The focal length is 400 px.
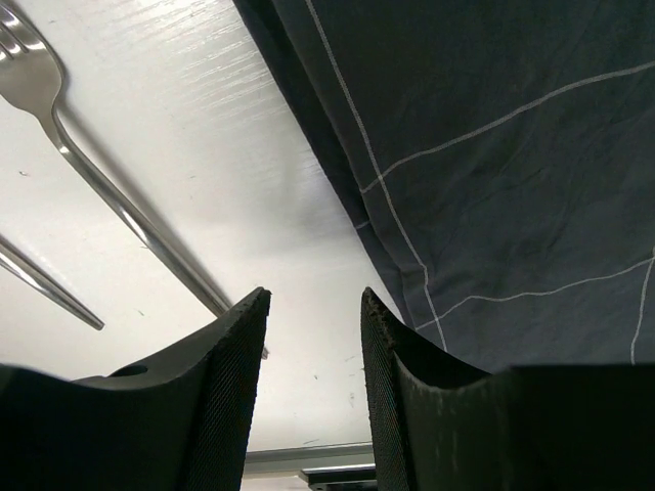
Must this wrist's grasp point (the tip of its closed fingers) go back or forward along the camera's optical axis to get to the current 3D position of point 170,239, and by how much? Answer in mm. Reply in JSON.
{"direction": "forward", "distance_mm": 32}

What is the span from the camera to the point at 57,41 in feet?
0.403

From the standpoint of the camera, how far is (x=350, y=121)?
0.419ft

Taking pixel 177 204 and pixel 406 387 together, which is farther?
pixel 177 204

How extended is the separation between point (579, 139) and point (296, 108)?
0.303ft

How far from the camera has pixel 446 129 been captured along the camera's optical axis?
0.419 feet

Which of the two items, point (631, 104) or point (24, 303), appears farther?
point (24, 303)

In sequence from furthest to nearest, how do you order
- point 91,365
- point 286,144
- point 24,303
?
1. point 91,365
2. point 24,303
3. point 286,144

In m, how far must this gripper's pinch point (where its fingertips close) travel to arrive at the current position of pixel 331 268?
0.039

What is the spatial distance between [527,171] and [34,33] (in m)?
0.164

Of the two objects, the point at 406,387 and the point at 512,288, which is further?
the point at 512,288

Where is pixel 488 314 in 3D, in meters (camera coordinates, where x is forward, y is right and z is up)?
(0.194, 0.078, -0.032)

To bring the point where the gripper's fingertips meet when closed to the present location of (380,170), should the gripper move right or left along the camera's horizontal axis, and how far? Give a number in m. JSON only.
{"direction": "right", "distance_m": 0.024}

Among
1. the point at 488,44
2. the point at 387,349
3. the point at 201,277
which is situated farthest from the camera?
the point at 201,277

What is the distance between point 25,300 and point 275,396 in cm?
16.4

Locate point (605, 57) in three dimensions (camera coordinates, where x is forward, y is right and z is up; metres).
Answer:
(0.112, 0.078, 0.054)

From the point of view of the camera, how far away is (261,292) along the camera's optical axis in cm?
14.3

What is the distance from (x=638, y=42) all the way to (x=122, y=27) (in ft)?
0.481

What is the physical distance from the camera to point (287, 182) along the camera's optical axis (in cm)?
15.4

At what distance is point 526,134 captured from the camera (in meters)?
0.129

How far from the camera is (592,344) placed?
0.685 ft

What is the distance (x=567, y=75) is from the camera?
4.55 inches

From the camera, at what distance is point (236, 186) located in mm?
158

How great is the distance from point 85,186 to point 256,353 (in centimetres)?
10.3

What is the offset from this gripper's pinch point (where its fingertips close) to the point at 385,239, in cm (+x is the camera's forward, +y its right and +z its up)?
(1.3, 2.9, 2.0)

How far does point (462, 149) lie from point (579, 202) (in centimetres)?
5.2

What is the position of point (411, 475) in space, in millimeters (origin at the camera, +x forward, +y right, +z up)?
(65, 14, -37)
